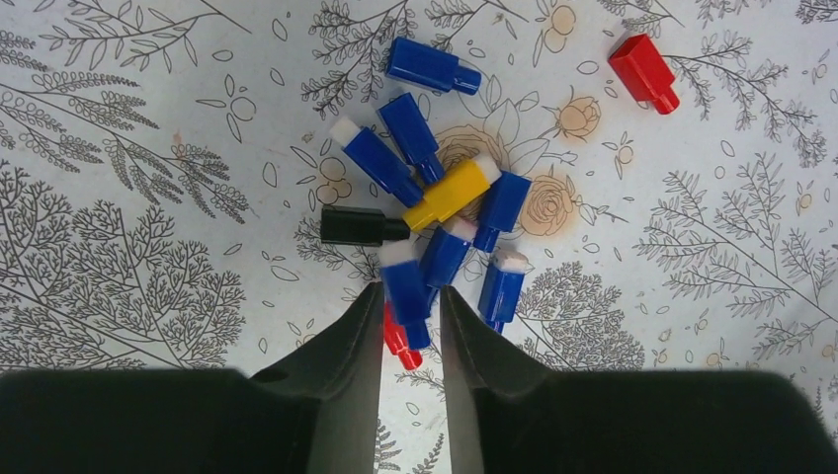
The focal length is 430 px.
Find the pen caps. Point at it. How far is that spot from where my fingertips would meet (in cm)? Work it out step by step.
Where the fingertips would meet: at (414, 295), depth ~ 14.9 cm
Pen caps: at (413, 132), depth ~ 15.2 cm
Ahead = object depth - fingertip depth = 15.2 - 14.9 = 0.3 cm
Right of the fingertips ~ -0.1 cm
Down from the fingertips ~ -5.8 cm
Total distance = sqrt(ahead**2 + right**2 + down**2) = sqrt(0.3**2 + (-0.1)**2 + (-5.8)**2) = 5.8 cm
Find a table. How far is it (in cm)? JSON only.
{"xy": [119, 118], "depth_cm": 13.9}
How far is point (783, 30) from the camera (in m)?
0.190
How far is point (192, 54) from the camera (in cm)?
13.9
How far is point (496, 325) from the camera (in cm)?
18.4
